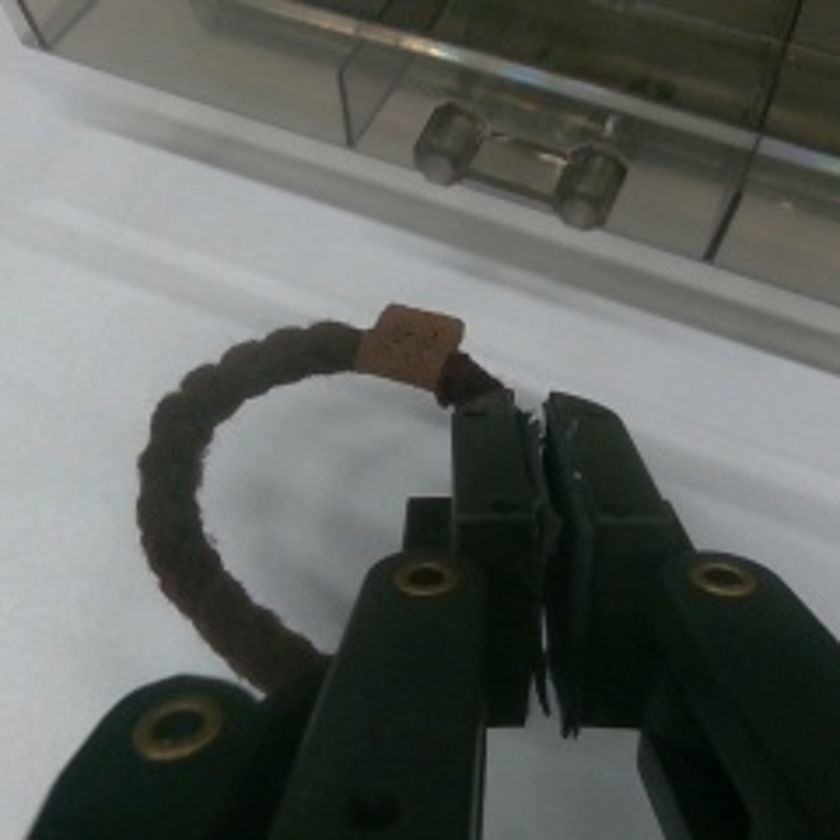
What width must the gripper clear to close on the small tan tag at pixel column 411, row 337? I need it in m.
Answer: About 0.012 meters.
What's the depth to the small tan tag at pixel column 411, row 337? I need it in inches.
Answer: About 4.1 inches.
